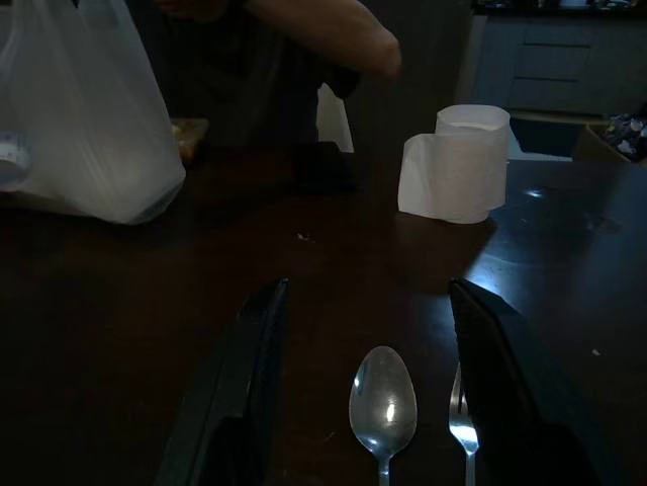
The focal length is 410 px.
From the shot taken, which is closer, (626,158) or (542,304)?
(542,304)

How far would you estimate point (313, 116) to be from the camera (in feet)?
2.575

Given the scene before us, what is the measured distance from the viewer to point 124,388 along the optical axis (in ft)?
0.858

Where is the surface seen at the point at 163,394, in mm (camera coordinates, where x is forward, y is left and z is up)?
(258, 102, -99)

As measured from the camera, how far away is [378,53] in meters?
0.452

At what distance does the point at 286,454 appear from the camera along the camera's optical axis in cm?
22.3

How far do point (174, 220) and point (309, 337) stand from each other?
23.9 centimetres

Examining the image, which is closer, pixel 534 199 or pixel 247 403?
pixel 247 403

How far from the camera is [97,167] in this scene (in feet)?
1.297

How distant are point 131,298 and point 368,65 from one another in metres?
0.345

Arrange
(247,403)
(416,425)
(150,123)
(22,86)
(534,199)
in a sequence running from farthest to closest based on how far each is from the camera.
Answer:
(534,199) > (150,123) > (22,86) > (416,425) > (247,403)

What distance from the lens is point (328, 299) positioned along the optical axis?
1.120 feet

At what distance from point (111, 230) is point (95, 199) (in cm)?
4.1

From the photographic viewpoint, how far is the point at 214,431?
0.209 feet

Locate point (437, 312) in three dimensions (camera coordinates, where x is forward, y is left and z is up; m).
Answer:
(0.326, -0.090, -0.059)

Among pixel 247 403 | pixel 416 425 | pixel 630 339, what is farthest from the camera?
pixel 630 339

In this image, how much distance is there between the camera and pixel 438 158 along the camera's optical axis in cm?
43.8

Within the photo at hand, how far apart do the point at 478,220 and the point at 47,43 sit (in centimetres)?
44.0

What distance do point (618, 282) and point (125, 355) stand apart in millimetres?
406

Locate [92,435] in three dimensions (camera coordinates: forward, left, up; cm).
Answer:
(23.3, 13.3, -11.3)

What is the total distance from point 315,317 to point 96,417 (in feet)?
0.518

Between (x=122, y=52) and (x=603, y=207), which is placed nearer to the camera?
(x=122, y=52)

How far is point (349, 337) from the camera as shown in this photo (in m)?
0.302
